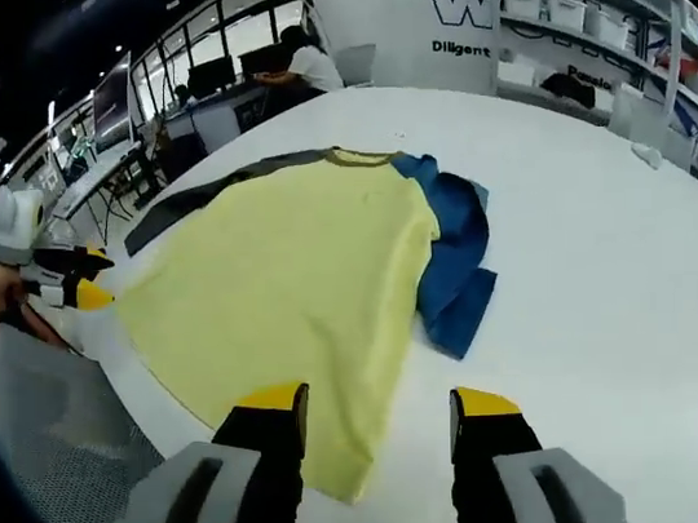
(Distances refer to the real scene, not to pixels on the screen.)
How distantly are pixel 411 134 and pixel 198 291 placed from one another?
469 mm

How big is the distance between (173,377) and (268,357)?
0.102 metres

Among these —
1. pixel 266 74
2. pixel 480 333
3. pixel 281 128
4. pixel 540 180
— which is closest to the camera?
pixel 480 333

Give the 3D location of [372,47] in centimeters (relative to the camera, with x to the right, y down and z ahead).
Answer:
(14.8, -166.1, 162.0)

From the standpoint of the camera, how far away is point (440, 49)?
71.12 inches

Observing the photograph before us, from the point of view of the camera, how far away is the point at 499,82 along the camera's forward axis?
138.6 cm

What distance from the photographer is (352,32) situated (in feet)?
5.893

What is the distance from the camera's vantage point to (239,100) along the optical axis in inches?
68.41

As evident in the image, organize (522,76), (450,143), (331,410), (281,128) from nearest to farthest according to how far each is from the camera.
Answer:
(331,410) < (450,143) < (281,128) < (522,76)

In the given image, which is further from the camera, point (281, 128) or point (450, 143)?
point (281, 128)

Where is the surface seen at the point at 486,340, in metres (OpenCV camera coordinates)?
(0.106, 0.062, 0.187)

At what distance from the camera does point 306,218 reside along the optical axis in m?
0.324

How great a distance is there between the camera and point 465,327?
0.194 meters

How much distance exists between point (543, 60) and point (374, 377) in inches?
108.74

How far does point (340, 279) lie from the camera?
0.250 m

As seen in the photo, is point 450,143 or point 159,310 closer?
point 159,310

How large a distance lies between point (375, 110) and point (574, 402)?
0.753 meters

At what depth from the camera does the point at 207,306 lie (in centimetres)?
25.0

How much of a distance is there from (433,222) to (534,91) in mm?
1956

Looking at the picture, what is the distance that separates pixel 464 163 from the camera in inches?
15.27

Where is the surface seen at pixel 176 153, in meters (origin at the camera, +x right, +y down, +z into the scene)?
(-1.653, -1.016, 2.053)

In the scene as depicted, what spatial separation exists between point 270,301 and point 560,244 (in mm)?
317

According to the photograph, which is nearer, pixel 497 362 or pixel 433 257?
pixel 497 362
